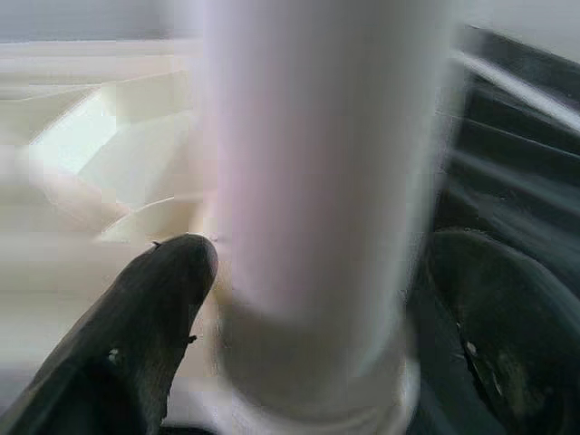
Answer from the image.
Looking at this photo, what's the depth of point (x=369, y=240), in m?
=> I'd estimate 0.070 m.
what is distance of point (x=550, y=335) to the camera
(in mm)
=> I'd say 61 mm.
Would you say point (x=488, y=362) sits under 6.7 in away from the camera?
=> yep
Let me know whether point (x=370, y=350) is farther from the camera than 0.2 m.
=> nope
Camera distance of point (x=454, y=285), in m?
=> Somewhere near 0.083 m.
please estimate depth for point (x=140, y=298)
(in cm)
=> Roughly 6.8 cm.
